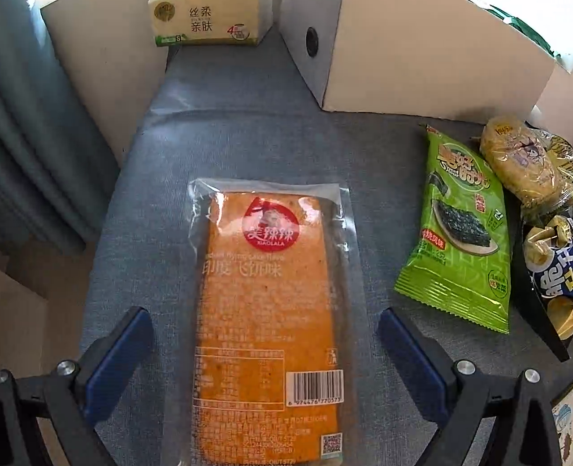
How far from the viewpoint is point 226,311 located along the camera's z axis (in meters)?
0.103

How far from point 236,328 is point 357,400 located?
0.200 ft

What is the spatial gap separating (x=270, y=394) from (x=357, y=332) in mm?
48

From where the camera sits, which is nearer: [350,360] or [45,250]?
[350,360]

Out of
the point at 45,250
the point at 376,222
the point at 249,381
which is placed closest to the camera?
the point at 249,381

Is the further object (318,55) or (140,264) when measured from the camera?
(318,55)

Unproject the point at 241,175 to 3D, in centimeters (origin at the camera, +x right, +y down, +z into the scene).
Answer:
(-2.6, -3.3, 15.5)

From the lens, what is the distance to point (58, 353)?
21.03 inches

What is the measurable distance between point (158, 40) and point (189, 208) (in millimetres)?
267

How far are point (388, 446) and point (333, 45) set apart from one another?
22.5 cm

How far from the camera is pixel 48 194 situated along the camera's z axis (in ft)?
1.265

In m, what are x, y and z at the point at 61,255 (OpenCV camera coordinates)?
(-0.733, 0.078, 0.679)

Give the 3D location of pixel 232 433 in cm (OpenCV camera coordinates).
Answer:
(-1.8, 7.3, 7.9)

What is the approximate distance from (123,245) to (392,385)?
14.9 centimetres

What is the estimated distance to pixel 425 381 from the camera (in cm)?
7.1

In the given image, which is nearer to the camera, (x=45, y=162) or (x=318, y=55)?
(x=318, y=55)

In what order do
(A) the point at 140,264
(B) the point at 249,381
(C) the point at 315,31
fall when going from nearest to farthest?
(B) the point at 249,381
(A) the point at 140,264
(C) the point at 315,31

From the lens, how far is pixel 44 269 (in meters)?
0.644

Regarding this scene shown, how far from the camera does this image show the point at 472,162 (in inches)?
6.49

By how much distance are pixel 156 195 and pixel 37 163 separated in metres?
0.417

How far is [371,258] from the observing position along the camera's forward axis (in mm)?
135

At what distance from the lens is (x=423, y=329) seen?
118 mm

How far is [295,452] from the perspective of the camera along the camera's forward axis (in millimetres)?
78
